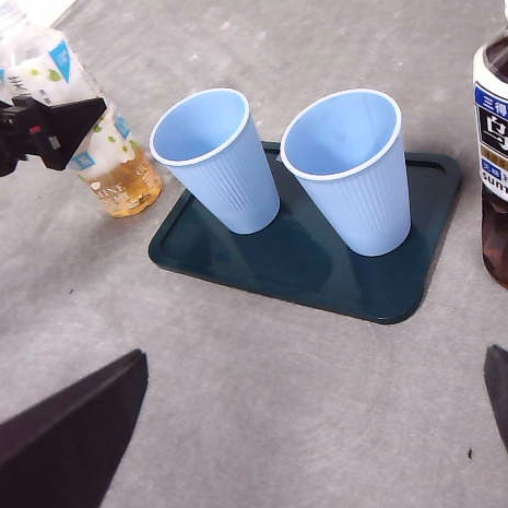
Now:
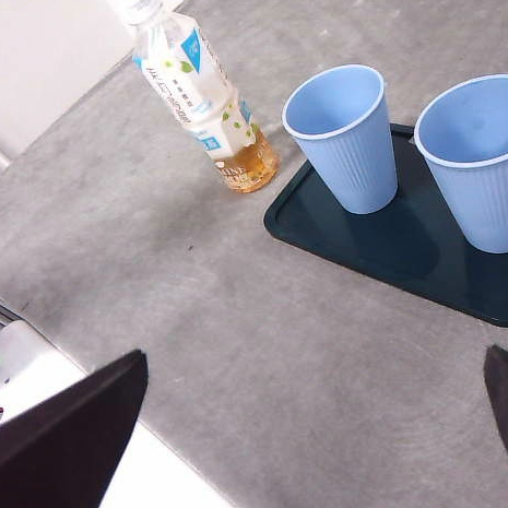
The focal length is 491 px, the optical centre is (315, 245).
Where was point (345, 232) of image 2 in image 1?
[234, 253]
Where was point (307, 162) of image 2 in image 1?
[189, 187]
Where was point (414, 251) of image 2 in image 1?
[301, 264]
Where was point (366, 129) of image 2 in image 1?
[236, 150]
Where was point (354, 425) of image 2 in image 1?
[259, 447]
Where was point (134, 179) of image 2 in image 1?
[3, 225]
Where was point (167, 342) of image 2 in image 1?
hidden
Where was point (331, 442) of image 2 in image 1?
[238, 469]
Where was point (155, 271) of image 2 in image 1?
[34, 321]
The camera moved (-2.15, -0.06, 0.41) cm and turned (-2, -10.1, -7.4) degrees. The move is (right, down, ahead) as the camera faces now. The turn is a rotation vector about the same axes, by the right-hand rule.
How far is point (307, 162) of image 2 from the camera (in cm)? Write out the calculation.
In image 1: (189, 187)
Lens distortion: small
Without the rotation = (189, 187) rotated by (2, 10.1, 7.4) degrees = (287, 161)
Disparity in x = 287 - 307 = -20 px
Pixels from centre = 287 - 315 = -28 px
Depth = (focal length * move right - pixels from centre * move ahead) / disparity = (491 * (-2.15) - (-28) * 0.41) / (-20) = (-1055.65 - (-11.48)) / (-20) = -1044.17 / (-20) = 52.2 cm
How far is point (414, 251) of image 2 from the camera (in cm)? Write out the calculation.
In image 1: (301, 264)
Lens distortion: small
Without the rotation = (301, 264) rotated by (2, 10.1, 7.4) degrees = (387, 251)
Disparity in x = 387 - 414 = -27 px
Pixels from centre = 387 - 315 = 72 px
Depth = (focal length * move right - pixels from centre * move ahead) / disparity = (491 * (-2.15) - 72 * 0.41) / (-27) = (-1055.65 - 29.52) / (-27) = -1085.17 / (-27) = 40.2 cm
